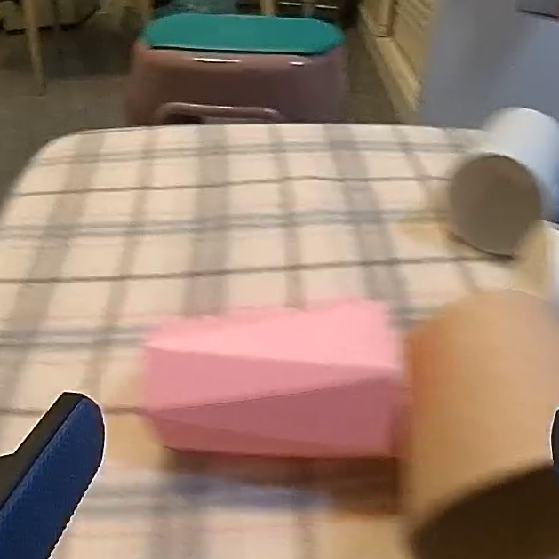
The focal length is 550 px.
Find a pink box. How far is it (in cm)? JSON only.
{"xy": [284, 383], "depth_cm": 19.4}
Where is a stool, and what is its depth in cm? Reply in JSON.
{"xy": [201, 67], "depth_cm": 73.0}
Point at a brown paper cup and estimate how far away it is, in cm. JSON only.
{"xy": [491, 367], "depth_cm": 18.1}
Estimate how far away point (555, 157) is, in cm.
34.0
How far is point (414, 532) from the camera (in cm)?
15.9
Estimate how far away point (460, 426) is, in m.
0.167
